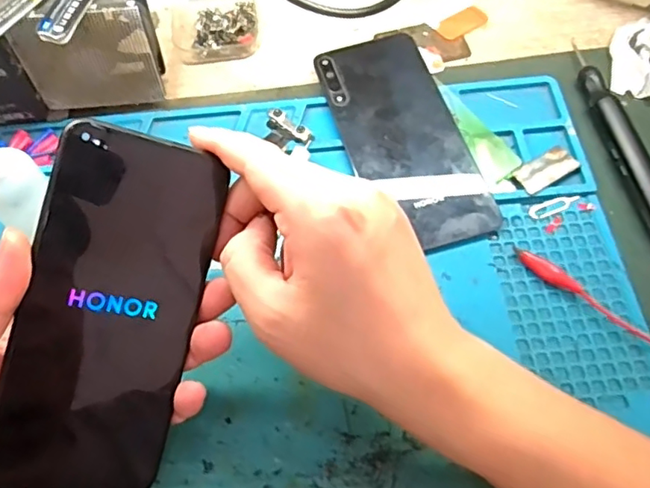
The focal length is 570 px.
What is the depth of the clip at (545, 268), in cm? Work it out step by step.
Edge pixels: (515, 253), (583, 293)
True span ≈ 4.4 cm
Apparent span = √((583 − 515)² + (293 − 253)²) = 79 px
Distance from the camera = focal length × true span / apparent span = 570 × 4.4 / 79 = 31.7 cm
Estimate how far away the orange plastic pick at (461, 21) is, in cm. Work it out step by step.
Edge pixels: (439, 35), (484, 12)
True span ≈ 3.6 cm
Apparent span = √((484 − 439)² + (35 − 12)²) = 51 px
Distance from the camera = focal length × true span / apparent span = 570 × 3.6 / 51 = 40.2 cm
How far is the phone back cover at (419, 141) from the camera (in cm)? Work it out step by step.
Edge pixels: (353, 44), (454, 245)
True span ≈ 14.3 cm
Apparent span = √((454 − 353)² + (245 − 44)²) = 225 px
Distance from the camera = focal length × true span / apparent span = 570 × 14.3 / 225 = 36.2 cm
